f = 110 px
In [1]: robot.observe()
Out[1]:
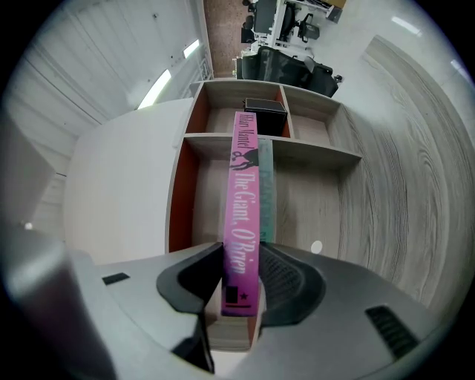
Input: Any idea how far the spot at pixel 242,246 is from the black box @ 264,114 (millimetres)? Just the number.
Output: 286
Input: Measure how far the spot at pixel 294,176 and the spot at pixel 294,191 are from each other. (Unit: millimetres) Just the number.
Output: 49
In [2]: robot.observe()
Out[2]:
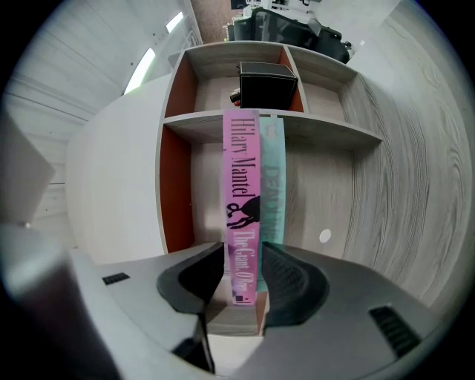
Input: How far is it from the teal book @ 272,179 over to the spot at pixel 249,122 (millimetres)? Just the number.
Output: 64
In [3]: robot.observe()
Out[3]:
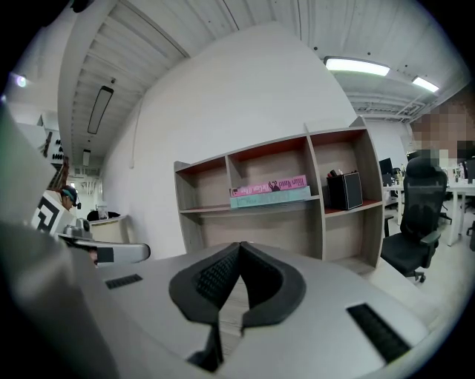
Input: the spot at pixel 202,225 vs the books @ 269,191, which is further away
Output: spot at pixel 202,225
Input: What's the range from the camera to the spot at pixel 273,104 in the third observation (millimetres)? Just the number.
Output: 517
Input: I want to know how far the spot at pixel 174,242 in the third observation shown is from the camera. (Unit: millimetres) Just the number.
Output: 800
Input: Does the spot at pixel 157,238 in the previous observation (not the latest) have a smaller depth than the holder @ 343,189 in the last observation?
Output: No
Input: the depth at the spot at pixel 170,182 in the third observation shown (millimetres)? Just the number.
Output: 806
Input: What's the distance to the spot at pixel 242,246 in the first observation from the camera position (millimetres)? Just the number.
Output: 100
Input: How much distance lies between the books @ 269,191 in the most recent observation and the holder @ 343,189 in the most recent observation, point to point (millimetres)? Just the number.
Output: 253
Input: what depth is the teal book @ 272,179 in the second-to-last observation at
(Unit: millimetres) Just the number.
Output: 121
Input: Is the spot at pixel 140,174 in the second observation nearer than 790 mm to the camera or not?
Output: Yes
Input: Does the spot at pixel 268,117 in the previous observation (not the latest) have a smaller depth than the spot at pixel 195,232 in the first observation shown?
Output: Yes
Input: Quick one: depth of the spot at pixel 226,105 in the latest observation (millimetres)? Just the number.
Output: 621
